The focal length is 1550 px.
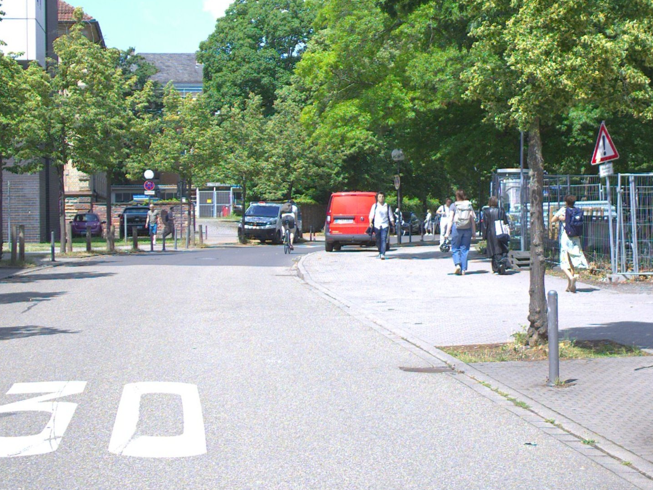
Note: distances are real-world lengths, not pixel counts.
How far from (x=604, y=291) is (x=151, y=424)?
54.5 feet

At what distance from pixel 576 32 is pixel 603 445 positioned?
518cm

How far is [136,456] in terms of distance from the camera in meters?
9.42

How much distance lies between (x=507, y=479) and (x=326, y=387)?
4444 mm

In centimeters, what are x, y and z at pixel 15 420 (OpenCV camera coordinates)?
(-218, 122, 1089)

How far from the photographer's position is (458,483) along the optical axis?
865 centimetres

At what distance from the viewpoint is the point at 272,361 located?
50.5 feet

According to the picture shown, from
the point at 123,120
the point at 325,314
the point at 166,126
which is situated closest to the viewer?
the point at 325,314

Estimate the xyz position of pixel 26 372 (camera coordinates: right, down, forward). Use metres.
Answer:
(-2.73, 1.15, 14.17)

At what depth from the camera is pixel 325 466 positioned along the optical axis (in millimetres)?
9151

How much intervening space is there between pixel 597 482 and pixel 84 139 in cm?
3916

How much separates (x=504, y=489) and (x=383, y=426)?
2.43m

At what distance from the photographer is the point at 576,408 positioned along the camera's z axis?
11.8 m

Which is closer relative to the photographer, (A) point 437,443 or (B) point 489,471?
(B) point 489,471

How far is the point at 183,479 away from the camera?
8.66m

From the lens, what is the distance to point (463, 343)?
17.3 metres

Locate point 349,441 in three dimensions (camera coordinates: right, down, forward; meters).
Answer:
(0.15, 1.27, 10.12)

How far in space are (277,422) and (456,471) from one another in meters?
2.21

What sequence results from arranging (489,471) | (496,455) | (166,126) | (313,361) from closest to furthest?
(489,471) < (496,455) < (313,361) < (166,126)

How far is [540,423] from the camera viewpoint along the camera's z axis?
1121 centimetres

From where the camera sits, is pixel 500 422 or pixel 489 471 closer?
pixel 489 471

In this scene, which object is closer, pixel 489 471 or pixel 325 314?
pixel 489 471

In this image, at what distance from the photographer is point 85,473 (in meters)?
8.75
